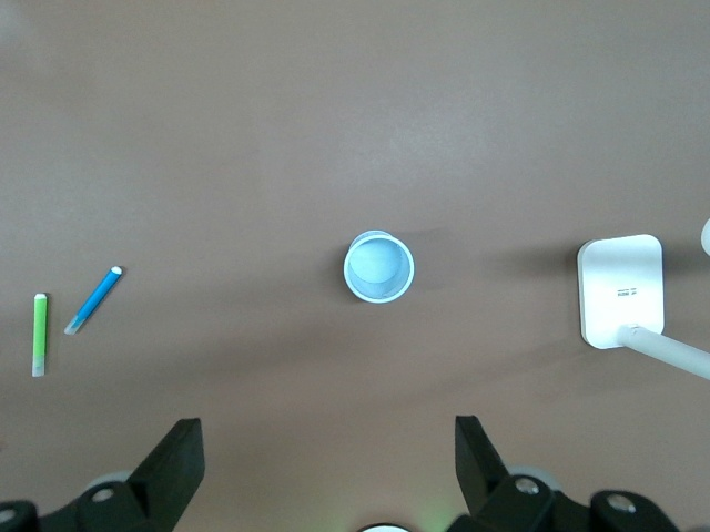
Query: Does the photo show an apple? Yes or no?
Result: no
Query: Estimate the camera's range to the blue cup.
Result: From the viewpoint of this photo, the blue cup is 0.645 m away.
